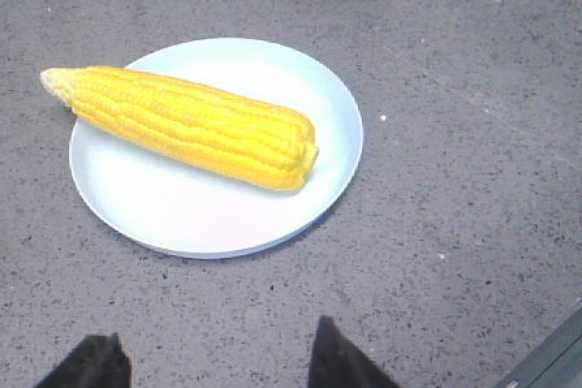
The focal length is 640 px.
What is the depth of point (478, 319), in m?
0.33
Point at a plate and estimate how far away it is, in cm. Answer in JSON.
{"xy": [172, 206], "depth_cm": 38.5}
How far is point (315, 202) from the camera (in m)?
0.38
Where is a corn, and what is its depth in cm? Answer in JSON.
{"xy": [219, 130], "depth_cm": 36.0}
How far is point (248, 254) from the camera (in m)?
0.36
